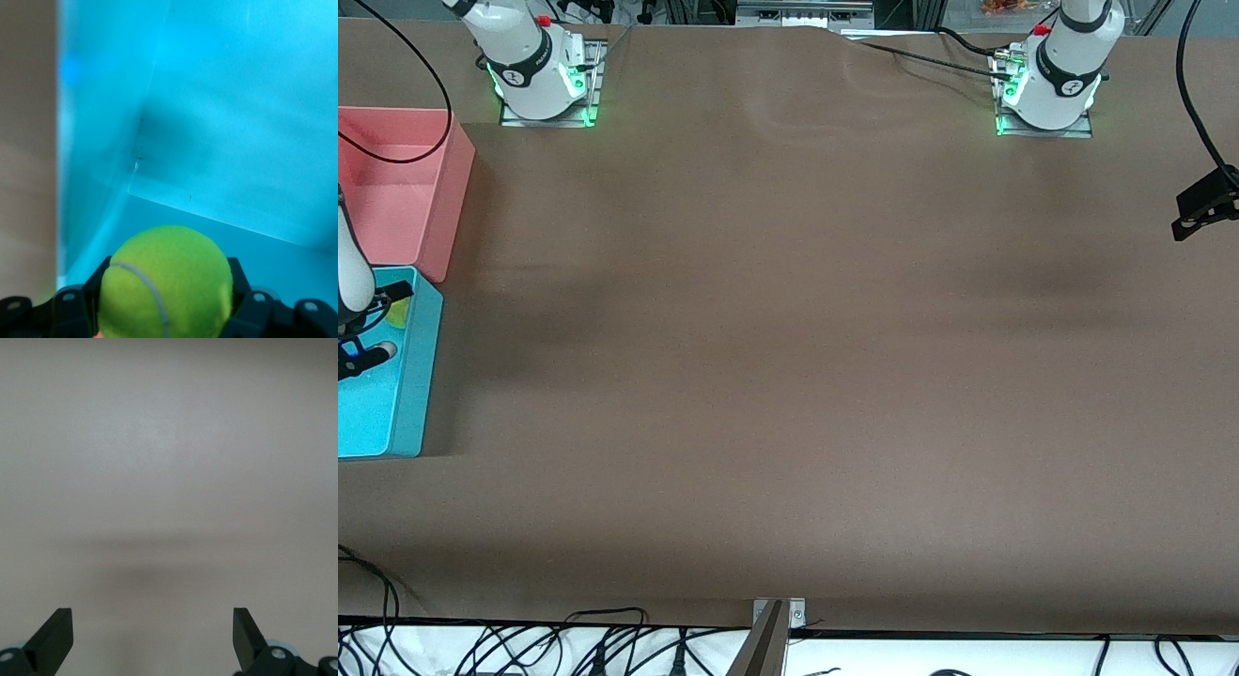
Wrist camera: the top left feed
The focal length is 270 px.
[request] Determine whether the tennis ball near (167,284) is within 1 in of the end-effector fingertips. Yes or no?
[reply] No
